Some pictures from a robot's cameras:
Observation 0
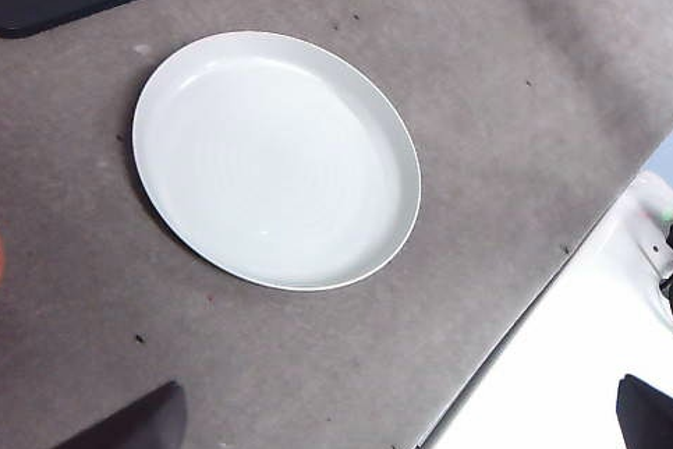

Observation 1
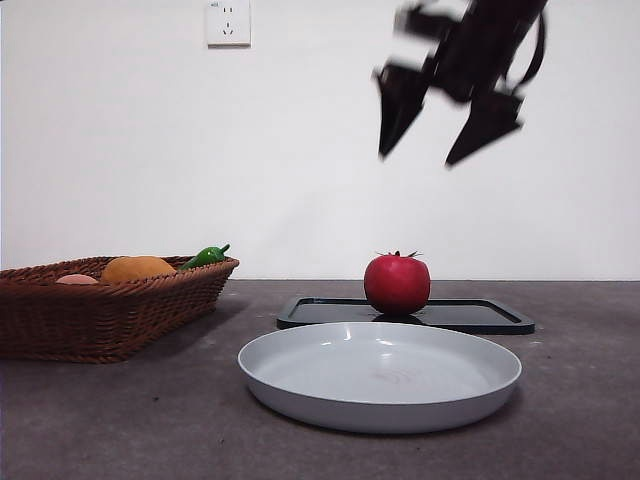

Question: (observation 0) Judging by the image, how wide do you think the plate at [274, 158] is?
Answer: 7.5 inches.

